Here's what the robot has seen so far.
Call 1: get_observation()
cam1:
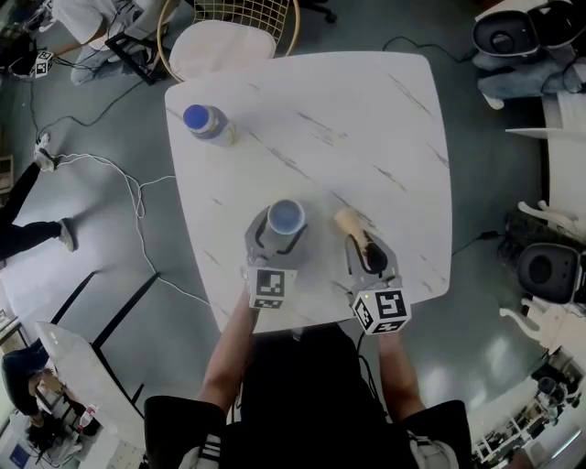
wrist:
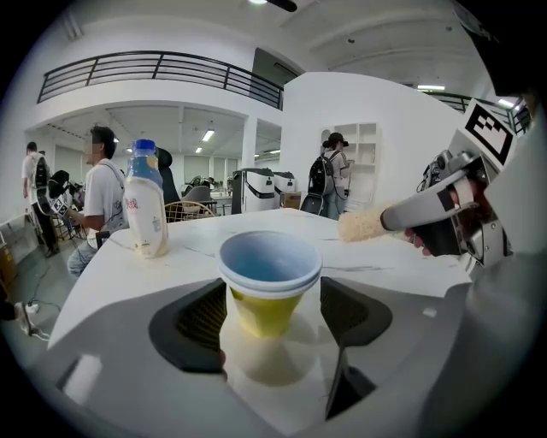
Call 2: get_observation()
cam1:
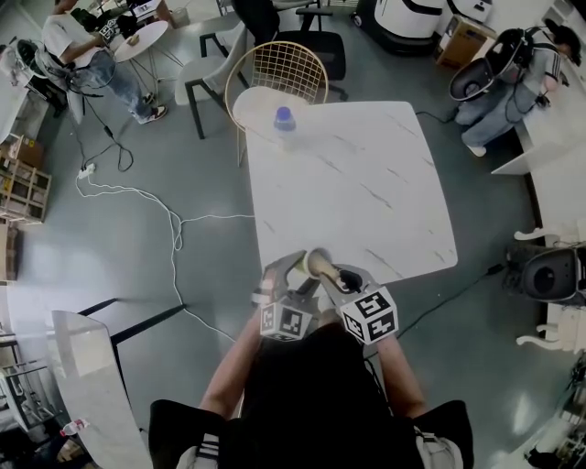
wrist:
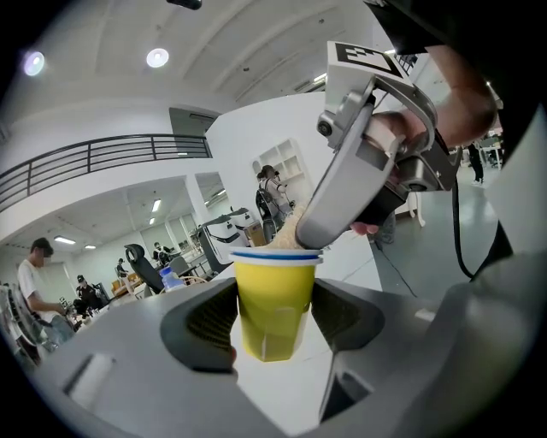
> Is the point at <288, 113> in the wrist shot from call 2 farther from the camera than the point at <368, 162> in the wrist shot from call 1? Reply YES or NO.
YES
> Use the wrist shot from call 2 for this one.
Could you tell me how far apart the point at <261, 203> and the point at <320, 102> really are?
6.8 ft
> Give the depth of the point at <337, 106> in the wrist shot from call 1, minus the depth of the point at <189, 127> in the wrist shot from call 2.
-7.3 ft
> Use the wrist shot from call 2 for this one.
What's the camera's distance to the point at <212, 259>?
7.3 ft
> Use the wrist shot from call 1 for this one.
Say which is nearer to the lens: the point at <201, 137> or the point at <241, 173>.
The point at <241, 173>
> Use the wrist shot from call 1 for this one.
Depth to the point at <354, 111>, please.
5.3 ft
